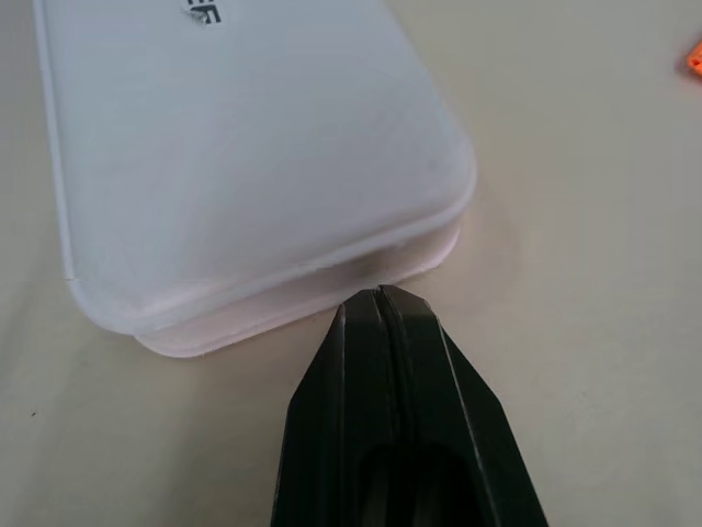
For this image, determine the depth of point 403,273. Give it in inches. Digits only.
4.0
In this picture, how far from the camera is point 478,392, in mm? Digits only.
63
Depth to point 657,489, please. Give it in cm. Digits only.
8.5
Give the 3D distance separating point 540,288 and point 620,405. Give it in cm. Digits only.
3.0
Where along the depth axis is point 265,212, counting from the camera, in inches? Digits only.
3.4
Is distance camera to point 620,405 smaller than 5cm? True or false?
False.
